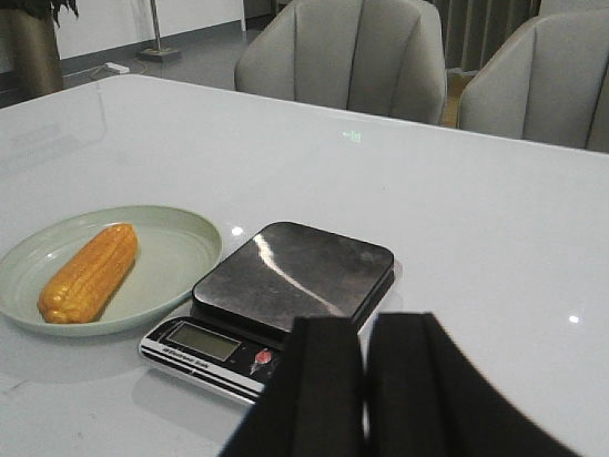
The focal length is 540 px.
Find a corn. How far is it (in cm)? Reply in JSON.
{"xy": [80, 288], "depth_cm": 44.3}
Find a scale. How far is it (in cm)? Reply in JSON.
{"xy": [296, 270], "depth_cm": 47.4}
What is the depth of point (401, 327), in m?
0.109
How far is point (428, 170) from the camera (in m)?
0.764
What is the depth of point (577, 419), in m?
0.390
